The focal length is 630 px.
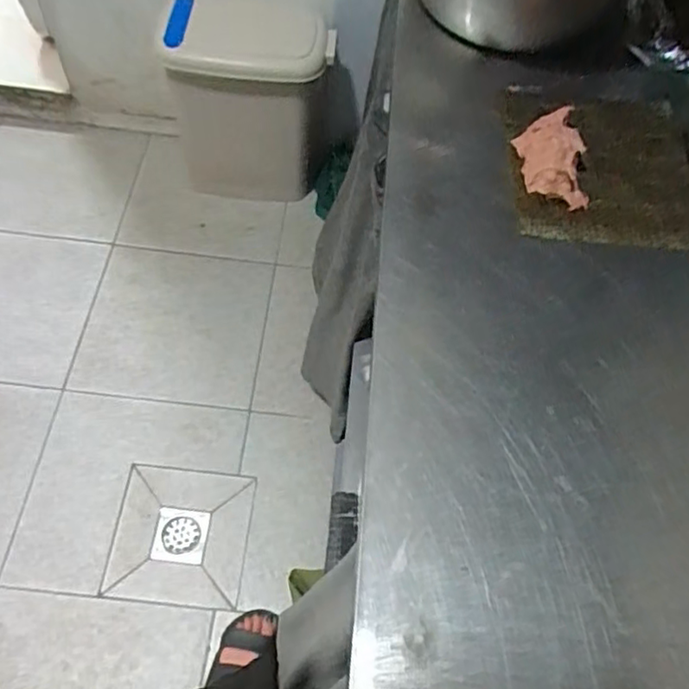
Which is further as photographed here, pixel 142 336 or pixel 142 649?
pixel 142 336

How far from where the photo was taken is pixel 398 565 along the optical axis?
1.405 feet

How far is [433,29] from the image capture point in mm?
707

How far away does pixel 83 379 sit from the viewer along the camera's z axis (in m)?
1.36

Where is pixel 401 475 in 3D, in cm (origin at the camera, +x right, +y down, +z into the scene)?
(4.1, 9.5, 46.1)

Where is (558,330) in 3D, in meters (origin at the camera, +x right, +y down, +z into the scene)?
(0.179, -0.012, 0.529)

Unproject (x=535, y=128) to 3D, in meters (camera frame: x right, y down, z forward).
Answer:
(0.188, -0.212, 0.619)

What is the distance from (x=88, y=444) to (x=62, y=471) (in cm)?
6.9

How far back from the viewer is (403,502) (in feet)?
1.48

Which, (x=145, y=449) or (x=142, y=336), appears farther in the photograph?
(x=142, y=336)

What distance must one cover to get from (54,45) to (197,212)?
0.60m

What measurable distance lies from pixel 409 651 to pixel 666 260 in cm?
40.9

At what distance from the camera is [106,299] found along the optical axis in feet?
4.83

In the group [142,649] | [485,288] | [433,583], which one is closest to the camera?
[433,583]

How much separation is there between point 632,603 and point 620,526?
52 millimetres

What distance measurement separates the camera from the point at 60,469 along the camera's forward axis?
49.52 inches

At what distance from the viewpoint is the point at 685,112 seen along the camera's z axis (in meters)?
0.66

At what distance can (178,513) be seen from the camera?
4.059 feet

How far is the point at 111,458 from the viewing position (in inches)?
50.07

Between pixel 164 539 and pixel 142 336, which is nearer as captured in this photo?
pixel 164 539

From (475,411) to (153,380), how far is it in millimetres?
1013

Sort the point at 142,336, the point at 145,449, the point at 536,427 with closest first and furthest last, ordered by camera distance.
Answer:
the point at 536,427, the point at 145,449, the point at 142,336

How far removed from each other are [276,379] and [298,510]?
0.944 ft
